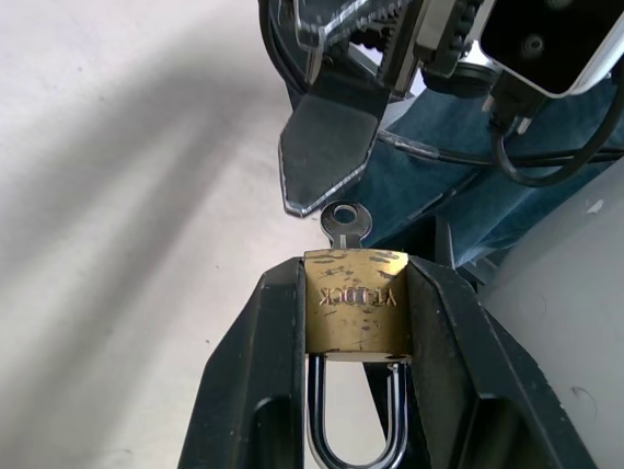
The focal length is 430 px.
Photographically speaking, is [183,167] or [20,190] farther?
[183,167]

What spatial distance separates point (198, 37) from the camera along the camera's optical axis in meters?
0.36

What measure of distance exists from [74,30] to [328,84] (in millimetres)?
219

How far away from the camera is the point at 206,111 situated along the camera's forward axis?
0.32 meters

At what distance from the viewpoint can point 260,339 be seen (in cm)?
6.8

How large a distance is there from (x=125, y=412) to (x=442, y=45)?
0.622 feet

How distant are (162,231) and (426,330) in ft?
0.63

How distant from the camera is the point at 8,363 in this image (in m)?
0.17

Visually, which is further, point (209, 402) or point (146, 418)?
point (146, 418)

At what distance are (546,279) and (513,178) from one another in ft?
0.33

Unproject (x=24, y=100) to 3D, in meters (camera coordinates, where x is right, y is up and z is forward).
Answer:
(-0.153, 0.072, 0.229)

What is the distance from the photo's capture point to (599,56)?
0.14 meters

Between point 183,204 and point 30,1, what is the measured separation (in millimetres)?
161

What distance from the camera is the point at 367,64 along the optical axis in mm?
159

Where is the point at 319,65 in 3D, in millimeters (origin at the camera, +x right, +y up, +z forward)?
(3, 61, 156)

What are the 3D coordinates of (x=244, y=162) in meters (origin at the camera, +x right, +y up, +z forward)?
(-0.049, 0.052, 0.313)

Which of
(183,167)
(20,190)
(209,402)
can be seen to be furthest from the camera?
(183,167)

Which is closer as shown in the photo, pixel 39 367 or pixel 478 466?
pixel 478 466

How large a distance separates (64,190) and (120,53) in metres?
0.13

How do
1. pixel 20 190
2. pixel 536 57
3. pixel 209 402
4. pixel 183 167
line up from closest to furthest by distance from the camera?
pixel 209 402 → pixel 536 57 → pixel 20 190 → pixel 183 167

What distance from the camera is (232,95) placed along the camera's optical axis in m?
0.34

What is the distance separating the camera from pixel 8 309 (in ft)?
0.57

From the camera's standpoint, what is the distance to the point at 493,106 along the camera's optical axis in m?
0.18
